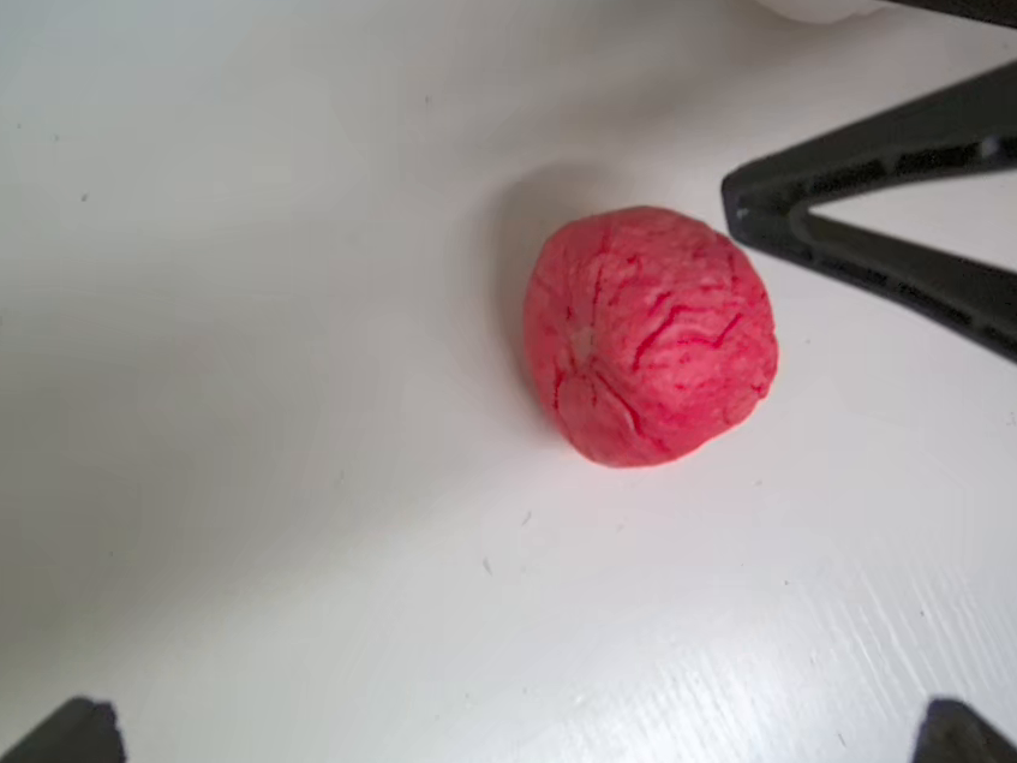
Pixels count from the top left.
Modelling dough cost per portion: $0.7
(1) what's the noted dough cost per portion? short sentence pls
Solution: The dough costs $0.7 per portion.
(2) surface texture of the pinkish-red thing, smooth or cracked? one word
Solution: Cracked
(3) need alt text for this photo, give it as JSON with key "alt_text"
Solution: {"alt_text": "A wrinkled pinkish-red lump on a white surface, with a black gripper finger next to it"}
(4) the item @ (651, 335) how wide
Solution: Best guess: 7.4 cm.
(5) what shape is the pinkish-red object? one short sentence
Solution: It's roughly round, like a slightly lumpy ball.
